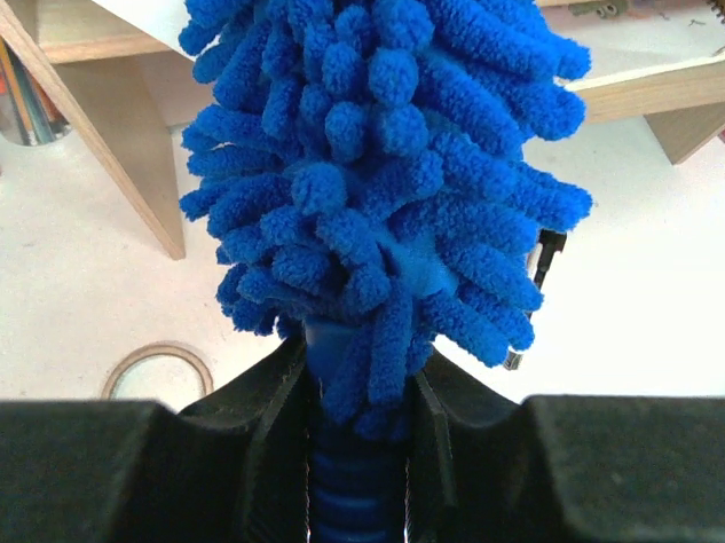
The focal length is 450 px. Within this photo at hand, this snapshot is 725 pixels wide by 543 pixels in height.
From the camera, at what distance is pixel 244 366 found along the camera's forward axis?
0.403 metres

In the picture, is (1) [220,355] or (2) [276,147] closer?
(2) [276,147]

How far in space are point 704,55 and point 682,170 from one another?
6.64 inches

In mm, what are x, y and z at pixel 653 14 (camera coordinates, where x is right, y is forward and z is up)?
(266, 407, 235)

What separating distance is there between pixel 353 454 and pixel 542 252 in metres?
0.405

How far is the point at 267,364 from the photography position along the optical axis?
10.1cm

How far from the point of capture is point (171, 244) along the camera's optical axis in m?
0.404

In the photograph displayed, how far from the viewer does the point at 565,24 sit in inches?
15.55

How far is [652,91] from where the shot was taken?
400 millimetres

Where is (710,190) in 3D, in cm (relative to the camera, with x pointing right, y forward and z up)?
(40.7, 52.0, 9.4)

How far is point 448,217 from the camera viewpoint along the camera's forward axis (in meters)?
0.087

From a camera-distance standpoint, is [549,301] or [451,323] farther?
[549,301]

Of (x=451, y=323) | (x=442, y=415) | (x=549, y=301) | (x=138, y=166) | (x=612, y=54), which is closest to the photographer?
(x=442, y=415)

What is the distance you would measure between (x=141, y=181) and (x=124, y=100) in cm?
6.0

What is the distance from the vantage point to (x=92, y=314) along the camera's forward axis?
408mm

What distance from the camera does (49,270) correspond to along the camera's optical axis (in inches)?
16.54

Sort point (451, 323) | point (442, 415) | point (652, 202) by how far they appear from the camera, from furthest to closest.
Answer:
point (652, 202)
point (451, 323)
point (442, 415)

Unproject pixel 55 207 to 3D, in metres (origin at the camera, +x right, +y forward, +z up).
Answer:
(-0.306, 0.444, 0.063)

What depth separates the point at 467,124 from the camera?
0.267 feet

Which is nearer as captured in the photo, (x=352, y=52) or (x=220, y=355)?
(x=352, y=52)

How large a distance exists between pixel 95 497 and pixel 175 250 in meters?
0.419

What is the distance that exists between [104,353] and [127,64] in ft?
0.806
